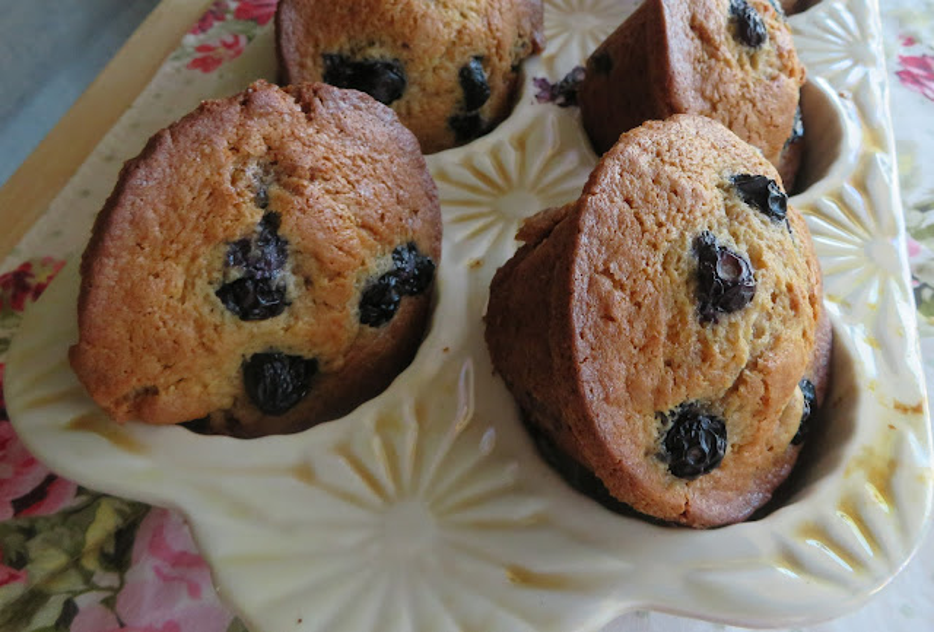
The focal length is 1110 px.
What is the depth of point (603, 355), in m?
0.184
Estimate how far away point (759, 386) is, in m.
0.193
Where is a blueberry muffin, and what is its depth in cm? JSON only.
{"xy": [667, 326], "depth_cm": 18.9}
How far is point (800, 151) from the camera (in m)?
0.262
